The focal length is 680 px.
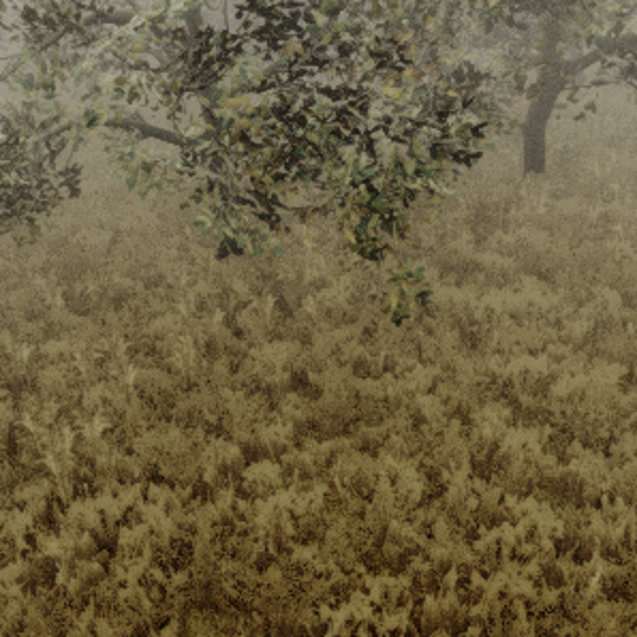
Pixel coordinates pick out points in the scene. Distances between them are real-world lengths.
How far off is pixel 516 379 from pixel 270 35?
178 inches

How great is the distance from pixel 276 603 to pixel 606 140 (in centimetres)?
1414

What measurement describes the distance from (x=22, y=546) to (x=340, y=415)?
10.9 feet

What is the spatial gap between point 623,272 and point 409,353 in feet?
10.3

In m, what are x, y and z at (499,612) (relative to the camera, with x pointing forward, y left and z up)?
(5.38, -1.25, -2.04)

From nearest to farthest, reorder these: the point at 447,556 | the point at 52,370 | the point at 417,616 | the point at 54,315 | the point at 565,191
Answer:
the point at 417,616 → the point at 447,556 → the point at 52,370 → the point at 54,315 → the point at 565,191

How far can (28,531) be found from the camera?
6043 mm

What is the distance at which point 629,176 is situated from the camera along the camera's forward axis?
13996mm

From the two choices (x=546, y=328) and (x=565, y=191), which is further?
(x=565, y=191)

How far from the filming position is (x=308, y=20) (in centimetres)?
629

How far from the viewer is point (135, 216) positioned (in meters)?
12.2

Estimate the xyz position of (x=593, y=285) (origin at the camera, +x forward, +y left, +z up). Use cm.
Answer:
(964, -363, 52)

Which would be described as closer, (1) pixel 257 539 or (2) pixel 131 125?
(1) pixel 257 539

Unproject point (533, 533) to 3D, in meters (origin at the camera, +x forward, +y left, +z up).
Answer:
(6.41, -1.80, -1.77)

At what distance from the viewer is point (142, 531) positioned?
5989 millimetres

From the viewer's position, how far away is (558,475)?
690 centimetres

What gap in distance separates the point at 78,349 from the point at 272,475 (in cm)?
332

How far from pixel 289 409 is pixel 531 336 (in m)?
3.06

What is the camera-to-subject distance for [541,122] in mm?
12691

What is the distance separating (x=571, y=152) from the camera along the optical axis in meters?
14.3

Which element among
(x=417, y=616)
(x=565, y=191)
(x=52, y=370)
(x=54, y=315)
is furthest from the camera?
(x=565, y=191)

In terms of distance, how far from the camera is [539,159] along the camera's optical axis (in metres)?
13.1

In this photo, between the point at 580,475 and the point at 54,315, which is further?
the point at 54,315
